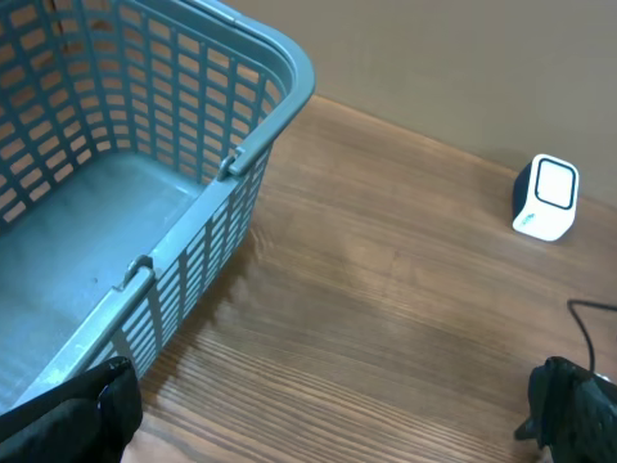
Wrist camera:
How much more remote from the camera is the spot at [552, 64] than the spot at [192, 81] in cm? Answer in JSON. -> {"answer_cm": 8.8}
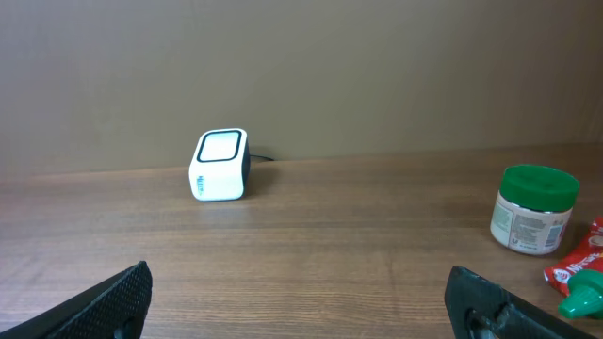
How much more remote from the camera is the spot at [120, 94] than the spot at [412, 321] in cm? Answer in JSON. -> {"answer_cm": 33.1}
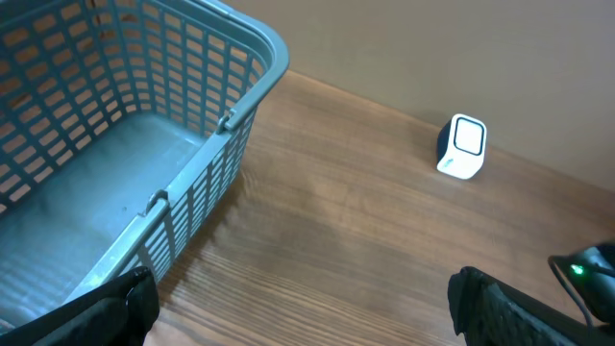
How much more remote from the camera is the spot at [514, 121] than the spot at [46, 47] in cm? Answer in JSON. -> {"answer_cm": 36.2}
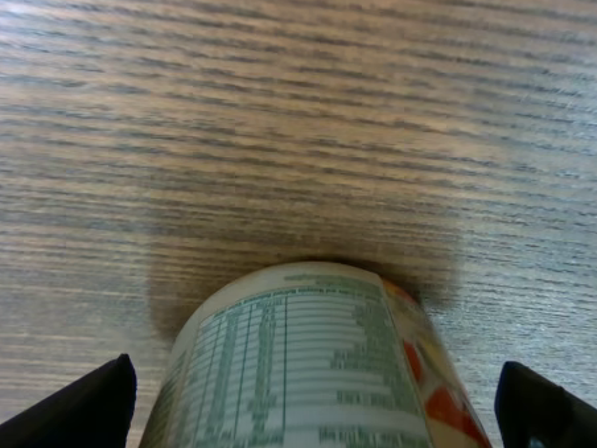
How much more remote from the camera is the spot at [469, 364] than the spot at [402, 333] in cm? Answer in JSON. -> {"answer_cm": 3.4}
